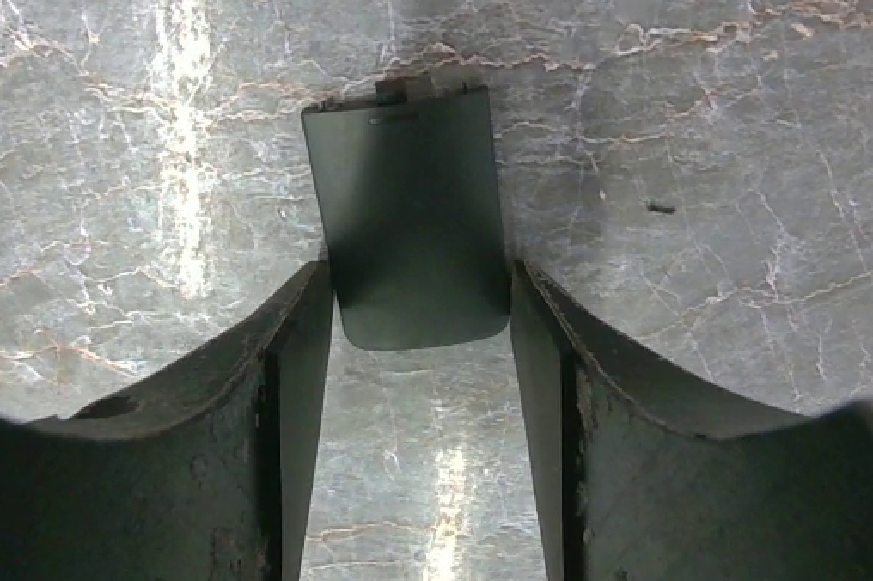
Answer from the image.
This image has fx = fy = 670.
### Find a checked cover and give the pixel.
Not in frame.

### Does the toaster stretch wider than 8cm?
Can't see any toaster.

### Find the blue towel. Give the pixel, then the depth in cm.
Not in the image.

